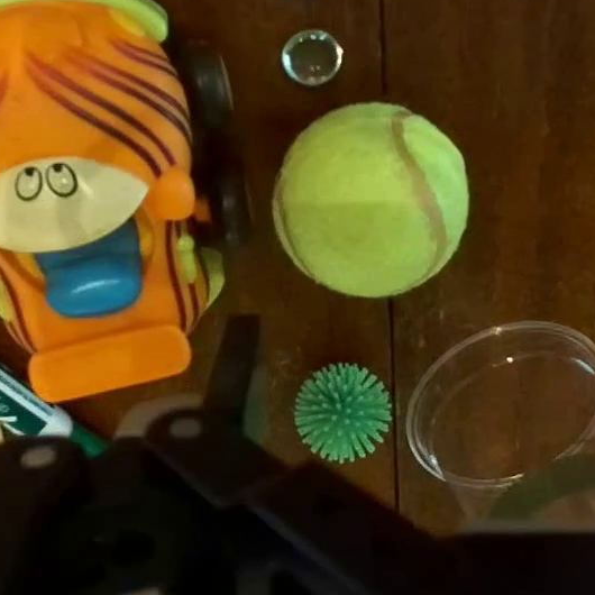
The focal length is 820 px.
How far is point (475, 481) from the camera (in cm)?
38.3
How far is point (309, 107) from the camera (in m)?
0.282
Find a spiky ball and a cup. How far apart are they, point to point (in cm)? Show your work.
Spiky ball: pixel (344, 413), depth: about 32.0 cm
Cup: pixel (566, 481), depth: about 29.5 cm
Gap in the image plane: about 8.1 cm
Depth gap = 32.0 - 29.5 = 2.5 cm
Total distance = sqrt(gap in the image plane^2 + depth gap^2) = sqrt(8.1^2 + 2.5^2) = 8.5 cm
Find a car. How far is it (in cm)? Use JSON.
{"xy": [47, 93], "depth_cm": 21.1}
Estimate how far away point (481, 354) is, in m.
0.349
